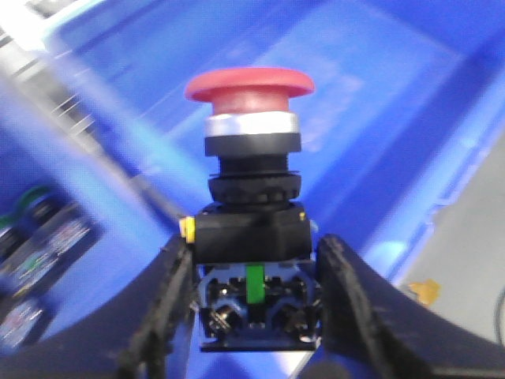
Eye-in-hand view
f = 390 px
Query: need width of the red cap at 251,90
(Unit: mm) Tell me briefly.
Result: To fit around the red cap at 251,90, the fingers should spread 12 mm.
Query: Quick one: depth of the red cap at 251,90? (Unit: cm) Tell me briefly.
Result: The red cap at 251,90 appears at a camera distance of 10.6 cm.
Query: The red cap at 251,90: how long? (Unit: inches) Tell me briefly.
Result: Measured along its longest side, the red cap at 251,90 is about 1.5 in.
